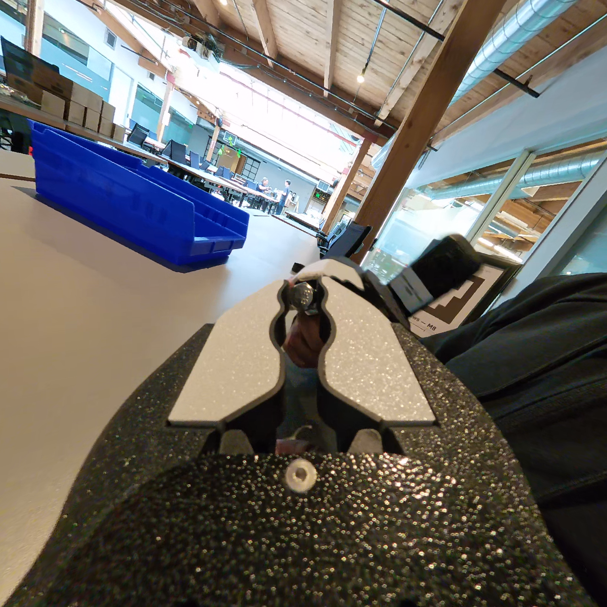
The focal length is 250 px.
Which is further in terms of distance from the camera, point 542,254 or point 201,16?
point 201,16

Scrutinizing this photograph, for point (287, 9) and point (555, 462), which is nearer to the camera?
point (555, 462)

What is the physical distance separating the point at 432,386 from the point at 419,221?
199.16 inches

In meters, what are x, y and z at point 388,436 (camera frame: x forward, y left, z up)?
(0.062, -0.021, -0.033)

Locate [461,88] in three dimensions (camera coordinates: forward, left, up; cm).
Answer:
(245.9, -152.8, 207.4)

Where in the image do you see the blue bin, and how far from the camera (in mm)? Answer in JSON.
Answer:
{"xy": [131, 204], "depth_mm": 378}

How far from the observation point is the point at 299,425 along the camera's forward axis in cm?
22.3

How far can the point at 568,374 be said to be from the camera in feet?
0.636

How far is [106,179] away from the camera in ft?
1.217

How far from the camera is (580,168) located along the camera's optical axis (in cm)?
265.9

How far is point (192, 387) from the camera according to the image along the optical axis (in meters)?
0.072

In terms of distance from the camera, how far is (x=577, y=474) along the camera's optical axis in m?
0.145

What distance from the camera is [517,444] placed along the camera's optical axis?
0.175 metres

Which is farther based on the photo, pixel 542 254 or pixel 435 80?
pixel 542 254

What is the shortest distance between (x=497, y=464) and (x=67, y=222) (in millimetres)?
518

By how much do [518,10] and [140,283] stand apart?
286.6 centimetres

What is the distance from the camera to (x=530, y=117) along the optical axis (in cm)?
263.6

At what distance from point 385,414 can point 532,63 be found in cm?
460.6
